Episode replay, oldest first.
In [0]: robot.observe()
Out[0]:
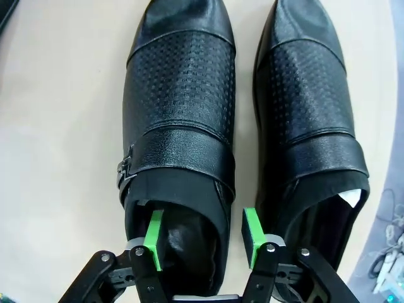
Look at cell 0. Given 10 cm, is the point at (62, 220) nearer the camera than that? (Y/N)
N
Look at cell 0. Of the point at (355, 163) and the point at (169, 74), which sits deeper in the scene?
The point at (169, 74)
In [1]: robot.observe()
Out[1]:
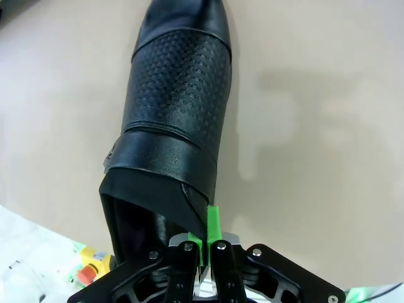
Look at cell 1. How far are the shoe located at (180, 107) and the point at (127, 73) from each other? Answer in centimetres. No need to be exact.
11 cm
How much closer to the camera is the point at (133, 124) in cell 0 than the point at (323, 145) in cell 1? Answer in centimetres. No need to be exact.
4 cm
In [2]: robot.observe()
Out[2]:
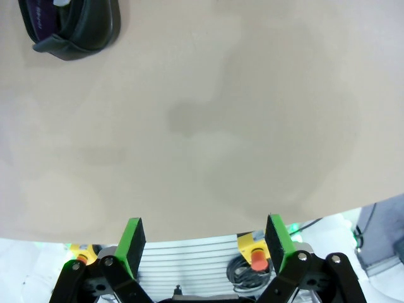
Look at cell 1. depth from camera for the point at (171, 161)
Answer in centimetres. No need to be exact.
12 cm
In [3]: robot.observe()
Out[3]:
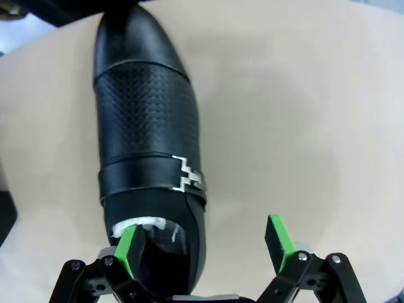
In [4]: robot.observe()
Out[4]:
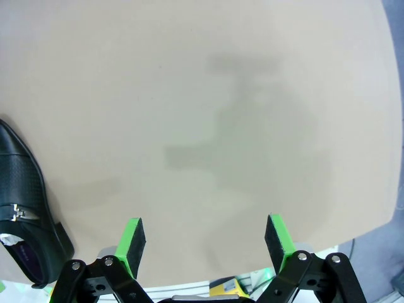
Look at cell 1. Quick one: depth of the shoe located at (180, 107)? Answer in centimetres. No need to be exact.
13 cm
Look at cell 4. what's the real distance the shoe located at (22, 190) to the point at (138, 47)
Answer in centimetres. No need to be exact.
25 cm
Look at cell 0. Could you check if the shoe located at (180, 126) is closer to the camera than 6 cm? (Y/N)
N
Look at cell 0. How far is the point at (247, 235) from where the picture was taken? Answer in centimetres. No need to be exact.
12 cm
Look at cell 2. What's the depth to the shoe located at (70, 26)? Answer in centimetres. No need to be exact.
14 cm
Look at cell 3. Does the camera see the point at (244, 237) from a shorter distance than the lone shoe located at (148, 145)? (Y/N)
N
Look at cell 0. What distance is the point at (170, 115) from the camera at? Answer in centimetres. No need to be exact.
13 cm
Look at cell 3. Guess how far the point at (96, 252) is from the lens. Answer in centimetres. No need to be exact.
26 cm
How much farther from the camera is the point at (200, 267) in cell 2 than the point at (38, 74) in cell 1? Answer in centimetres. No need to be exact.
40 cm
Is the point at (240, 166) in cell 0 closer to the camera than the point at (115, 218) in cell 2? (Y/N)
Y
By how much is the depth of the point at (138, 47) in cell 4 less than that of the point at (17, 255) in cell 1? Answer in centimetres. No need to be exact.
15 cm
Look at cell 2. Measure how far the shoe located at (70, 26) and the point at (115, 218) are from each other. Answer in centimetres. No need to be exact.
30 cm
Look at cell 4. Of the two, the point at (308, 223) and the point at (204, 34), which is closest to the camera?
The point at (204, 34)
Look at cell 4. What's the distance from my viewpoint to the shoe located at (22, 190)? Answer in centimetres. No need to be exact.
25 cm
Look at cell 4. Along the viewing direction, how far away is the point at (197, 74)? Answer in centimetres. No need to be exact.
27 cm
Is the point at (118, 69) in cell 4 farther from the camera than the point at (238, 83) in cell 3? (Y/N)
Y
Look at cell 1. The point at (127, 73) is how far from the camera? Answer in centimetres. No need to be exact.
20 cm
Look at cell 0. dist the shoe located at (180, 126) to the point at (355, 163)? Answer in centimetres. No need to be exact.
11 cm
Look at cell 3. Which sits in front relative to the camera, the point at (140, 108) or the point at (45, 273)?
The point at (140, 108)
